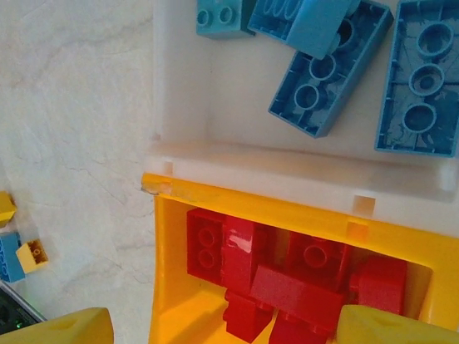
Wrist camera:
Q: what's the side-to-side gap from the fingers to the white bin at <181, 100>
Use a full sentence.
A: Taken left-right from the claw, the white bin at <181, 100> is located 2.6 centimeters to the left.
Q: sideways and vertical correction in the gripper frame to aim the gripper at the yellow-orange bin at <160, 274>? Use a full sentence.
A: To center the yellow-orange bin at <160, 274> on the tool axis, the gripper moves 4.3 centimeters to the left and 7.5 centimeters down.
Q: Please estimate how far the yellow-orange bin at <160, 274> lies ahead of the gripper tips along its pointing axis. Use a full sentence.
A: The fingertips would draw level with the yellow-orange bin at <160, 274> after a forward move of 11.4 centimeters.
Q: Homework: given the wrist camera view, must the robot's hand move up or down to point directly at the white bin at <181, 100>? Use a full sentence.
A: As shown by the wrist cam, the gripper reaches the white bin at <181, 100> in aim by moving up.
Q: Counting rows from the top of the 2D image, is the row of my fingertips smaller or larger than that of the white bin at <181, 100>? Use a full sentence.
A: The row number is larger for the fingertips.
